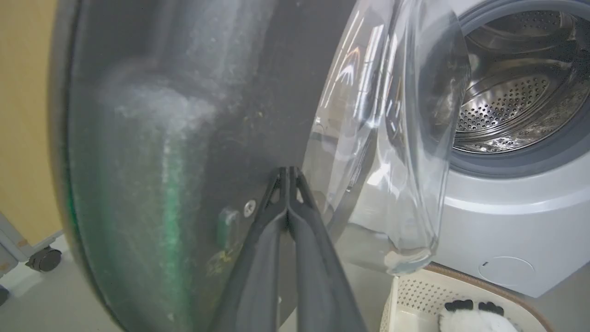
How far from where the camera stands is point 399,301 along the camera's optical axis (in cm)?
52.3

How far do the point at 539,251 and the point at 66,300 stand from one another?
44.77 inches

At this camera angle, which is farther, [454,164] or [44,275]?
[44,275]

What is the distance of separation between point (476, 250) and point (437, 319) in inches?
7.69

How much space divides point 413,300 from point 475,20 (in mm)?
584

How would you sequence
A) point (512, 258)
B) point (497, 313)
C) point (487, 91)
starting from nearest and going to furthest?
point (497, 313) < point (512, 258) < point (487, 91)

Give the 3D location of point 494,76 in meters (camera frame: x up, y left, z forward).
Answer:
(0.249, -0.598, 0.636)

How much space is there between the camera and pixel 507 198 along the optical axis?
18.20 inches

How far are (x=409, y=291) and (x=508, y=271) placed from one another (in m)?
0.274

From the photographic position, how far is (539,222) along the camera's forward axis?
17.27 inches

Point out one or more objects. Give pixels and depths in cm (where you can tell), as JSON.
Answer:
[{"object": "door", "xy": [152, 138]}, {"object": "caster wheel", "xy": [44, 259], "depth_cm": 57.3}, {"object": "glass", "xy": [382, 138]}]

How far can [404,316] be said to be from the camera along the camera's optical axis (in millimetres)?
518

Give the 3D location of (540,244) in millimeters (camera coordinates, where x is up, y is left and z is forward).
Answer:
(-185, -548, 460)

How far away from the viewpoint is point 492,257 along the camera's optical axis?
527 mm

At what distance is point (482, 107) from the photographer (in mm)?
676

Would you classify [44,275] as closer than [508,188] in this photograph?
No

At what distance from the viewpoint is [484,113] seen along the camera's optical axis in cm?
67.5

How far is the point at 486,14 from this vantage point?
34.1 cm
